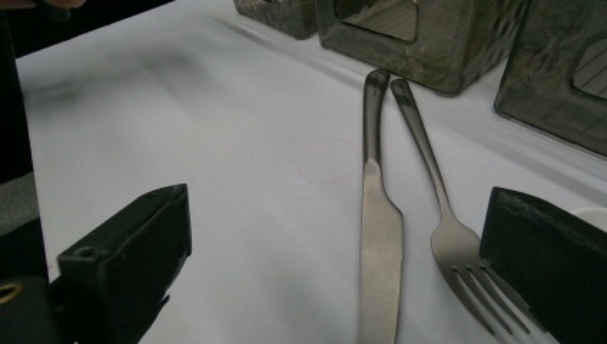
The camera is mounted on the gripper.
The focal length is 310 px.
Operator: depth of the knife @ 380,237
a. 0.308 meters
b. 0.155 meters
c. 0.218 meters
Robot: b.
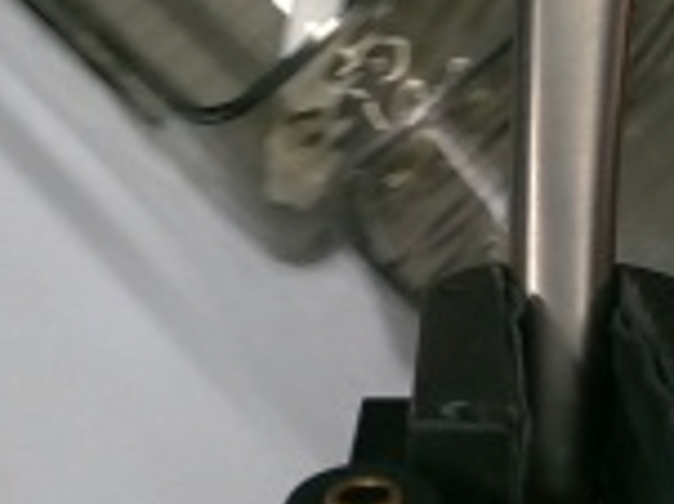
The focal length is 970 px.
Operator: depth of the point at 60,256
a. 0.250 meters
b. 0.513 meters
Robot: a.
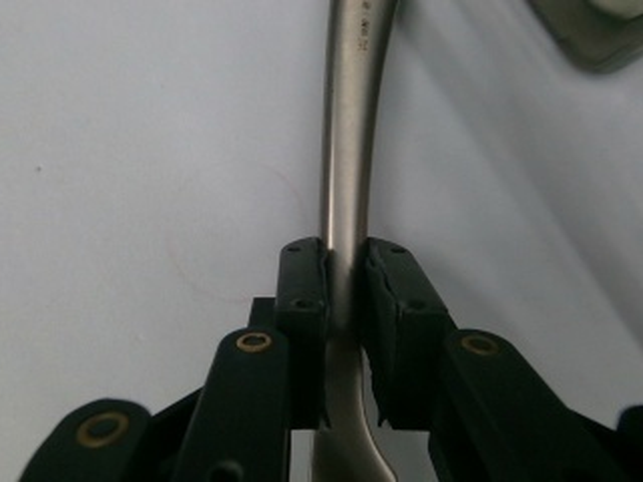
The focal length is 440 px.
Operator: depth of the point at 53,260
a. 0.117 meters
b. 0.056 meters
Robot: a.
